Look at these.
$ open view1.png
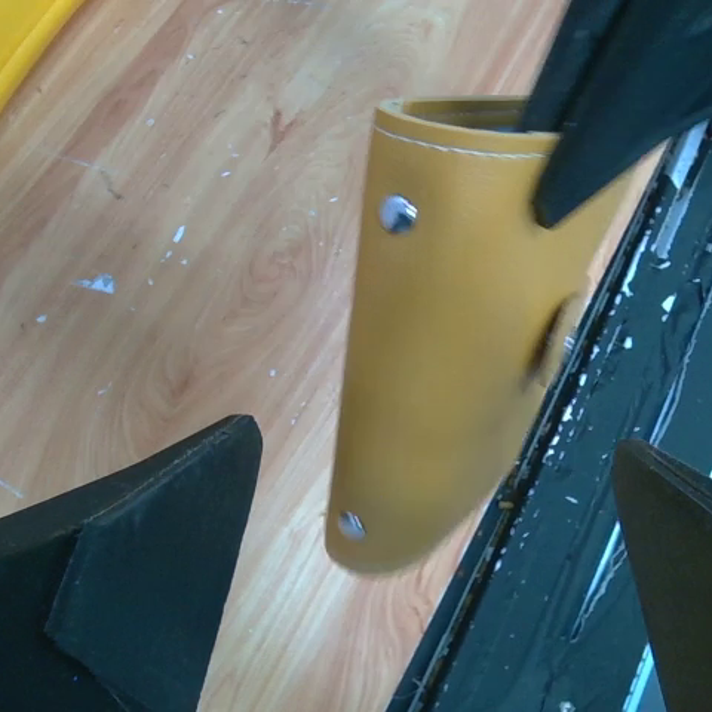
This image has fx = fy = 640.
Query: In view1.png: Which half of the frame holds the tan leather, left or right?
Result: right
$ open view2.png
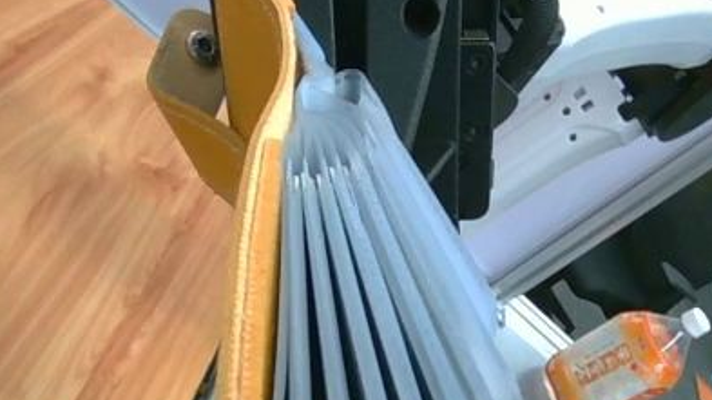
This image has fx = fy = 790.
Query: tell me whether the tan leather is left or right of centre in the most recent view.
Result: left
